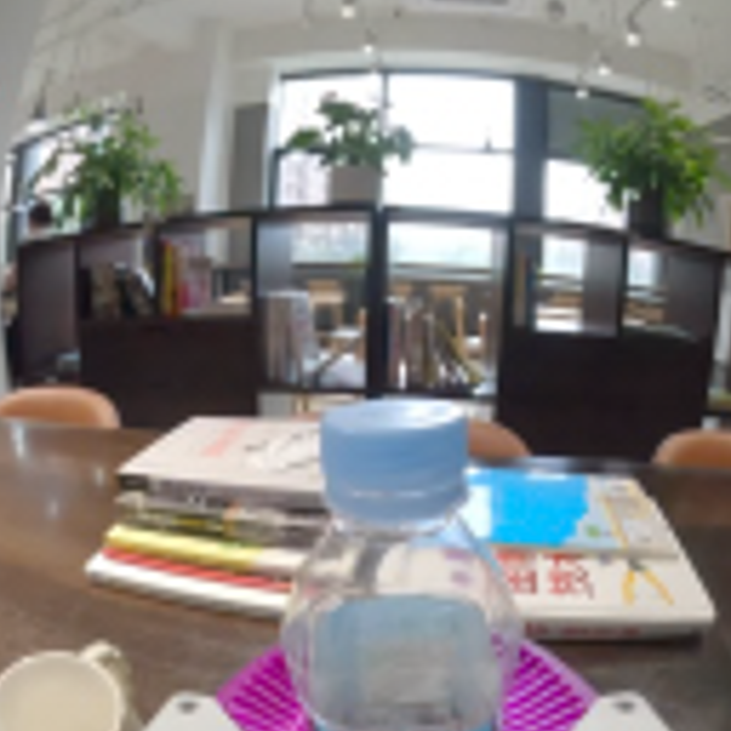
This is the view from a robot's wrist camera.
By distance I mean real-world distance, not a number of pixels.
Euclidean distance pixel x=134, y=42 to pixel x=311, y=191 - 3.2 meters
pixel x=117, y=202 vs pixel x=94, y=585 closest - Pixel x=94, y=585
pixel x=134, y=42 range from camera - 4.6 meters
pixel x=117, y=202–pixel x=356, y=65 distance - 5.0 meters
pixel x=311, y=191 vs pixel x=117, y=351 farther - Pixel x=311, y=191
3D distance between pixel x=94, y=585 and pixel x=117, y=351 - 1.4 meters
range to pixel x=419, y=276 - 5.4 meters
